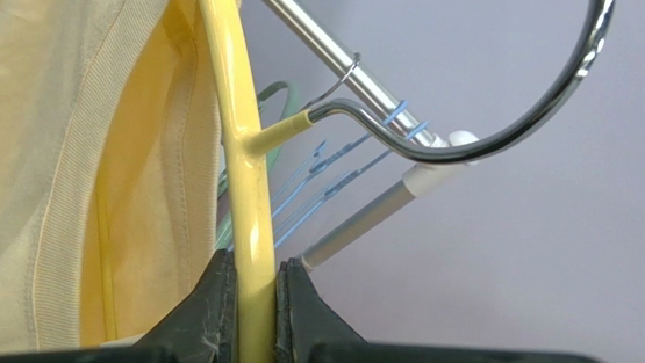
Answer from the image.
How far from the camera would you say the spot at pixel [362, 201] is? 29.0 inches
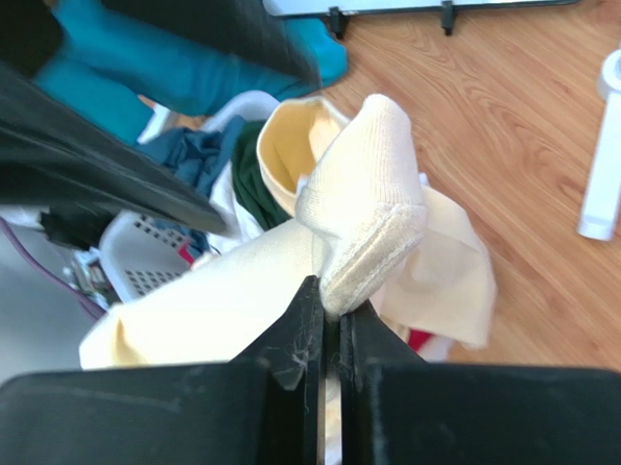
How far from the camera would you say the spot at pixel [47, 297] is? 26.0 inches
